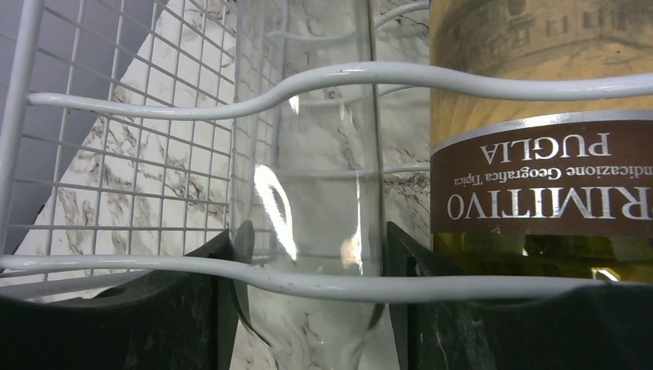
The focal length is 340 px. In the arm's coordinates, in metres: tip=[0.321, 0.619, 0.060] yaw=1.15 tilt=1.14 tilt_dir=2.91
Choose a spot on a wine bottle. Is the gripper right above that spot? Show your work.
Wine bottle: at (308, 154)
Spot straight below the gripper: (316, 229)
Gap right in the picture ≈ 0.003 m
Gap up in the picture ≈ 0.030 m
Picture right, in the arm's axes = (cos(yaw), sin(yaw)) = (cos(1.15), sin(1.15)) = (0.408, 0.913)
Picture up, in the arm's axes = (-sin(yaw), cos(yaw)) = (-0.913, 0.408)
Move = gap right × picture right + gap up × picture up = 0.003 × (0.408, 0.913) + 0.030 × (-0.913, 0.408) = (-0.026, 0.015) m
New position = tip + move = (0.321, 0.619) + (-0.026, 0.015) = (0.295, 0.634) m
Length of the move = √((-0.026)² + 0.015²) = 0.030 m
Lined up (within 0.02 m)? 0.030 ≥ 0.02, so no
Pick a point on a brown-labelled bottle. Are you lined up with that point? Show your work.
Brown-labelled bottle: at (539, 177)
Spot straight below the gripper: (316, 229)
Gap right in the picture ≈ 0.080 m
Gap up in the picture ≈ 0.005 m
Picture right, in the arm's axes = (cos(yaw), sin(yaw)) = (cos(1.15), sin(1.15)) = (0.408, 0.913)
Picture up, in the arm's axes = (-sin(yaw), cos(yaw)) = (-0.913, 0.408)
Move = gap right × picture right + gap up × picture up = 0.080 × (0.408, 0.913) + 0.005 × (-0.913, 0.408) = (0.028, 0.075) m
New position = tip + move = (0.321, 0.619) + (0.028, 0.075) = (0.349, 0.694) m
Length of the move = √(0.028² + 0.075²) = 0.080 m
Lined up (within 0.02 m)? 0.080 ≥ 0.02, so no
